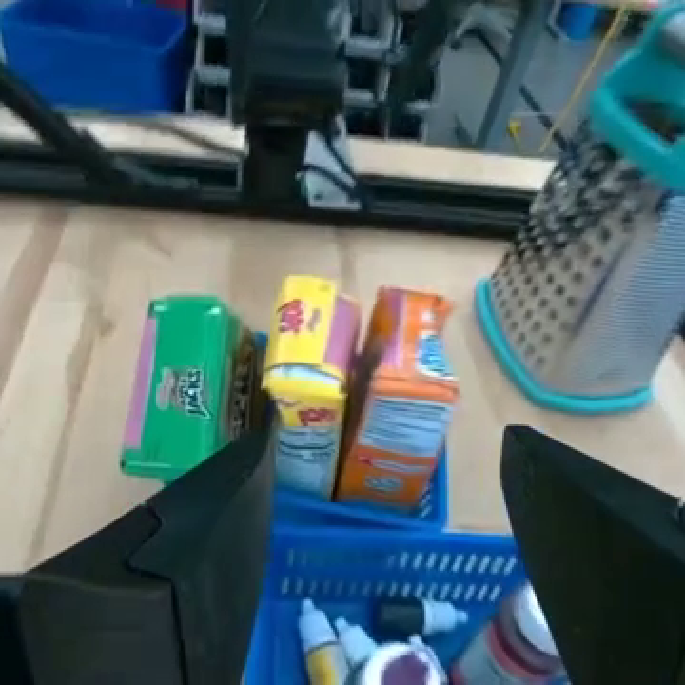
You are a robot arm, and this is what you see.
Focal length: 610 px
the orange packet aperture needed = 0.045 m
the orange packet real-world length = 0.108 m
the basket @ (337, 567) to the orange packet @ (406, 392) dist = 0.102 m
